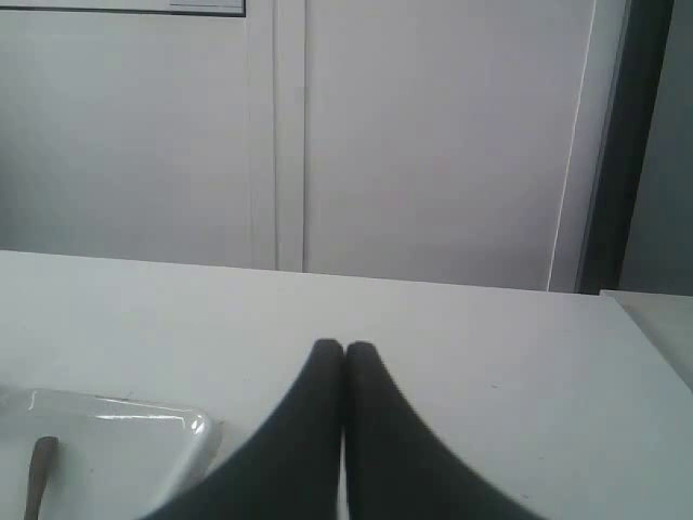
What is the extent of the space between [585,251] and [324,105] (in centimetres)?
56.5

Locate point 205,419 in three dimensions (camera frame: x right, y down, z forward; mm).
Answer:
(-120, 157, 459)

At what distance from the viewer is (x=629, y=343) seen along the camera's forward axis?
55.9 cm

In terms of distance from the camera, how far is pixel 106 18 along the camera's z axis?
41.30 inches

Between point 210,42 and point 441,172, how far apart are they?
19.91 inches

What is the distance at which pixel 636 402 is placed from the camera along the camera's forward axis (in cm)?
46.5

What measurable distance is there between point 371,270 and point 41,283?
597 mm

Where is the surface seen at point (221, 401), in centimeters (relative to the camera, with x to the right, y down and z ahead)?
(-11.2, 14.9, 48.4)

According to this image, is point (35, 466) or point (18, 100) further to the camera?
point (18, 100)

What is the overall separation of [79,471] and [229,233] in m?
0.757

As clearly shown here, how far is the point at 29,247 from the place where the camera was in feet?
4.054

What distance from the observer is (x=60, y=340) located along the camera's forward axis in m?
0.605

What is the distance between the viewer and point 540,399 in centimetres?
47.5

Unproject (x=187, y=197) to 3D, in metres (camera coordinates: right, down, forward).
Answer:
(-0.332, -0.081, 1.128)

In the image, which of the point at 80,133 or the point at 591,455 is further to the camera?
the point at 80,133

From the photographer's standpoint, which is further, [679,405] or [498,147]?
[498,147]

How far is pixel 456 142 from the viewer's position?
1.002 metres

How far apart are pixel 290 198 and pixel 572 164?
0.539 metres

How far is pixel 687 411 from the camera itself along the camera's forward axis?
1.483ft

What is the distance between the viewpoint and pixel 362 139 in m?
1.028

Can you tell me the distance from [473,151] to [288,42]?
0.401 metres

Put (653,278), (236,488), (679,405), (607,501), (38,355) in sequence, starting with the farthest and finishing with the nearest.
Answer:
(653,278) → (38,355) → (679,405) → (607,501) → (236,488)

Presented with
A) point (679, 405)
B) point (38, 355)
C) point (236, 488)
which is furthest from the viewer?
point (38, 355)
